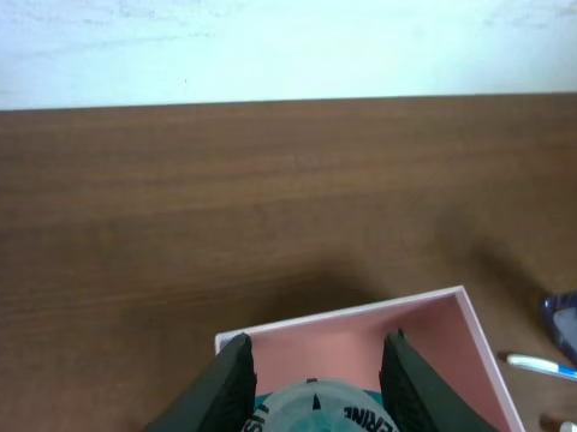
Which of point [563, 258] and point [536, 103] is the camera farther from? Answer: point [536, 103]
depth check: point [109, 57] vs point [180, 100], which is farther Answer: point [180, 100]
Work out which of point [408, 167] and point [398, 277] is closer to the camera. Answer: point [398, 277]
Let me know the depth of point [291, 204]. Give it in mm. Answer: 430 millimeters
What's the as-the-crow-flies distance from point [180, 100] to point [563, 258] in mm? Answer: 495 millimeters
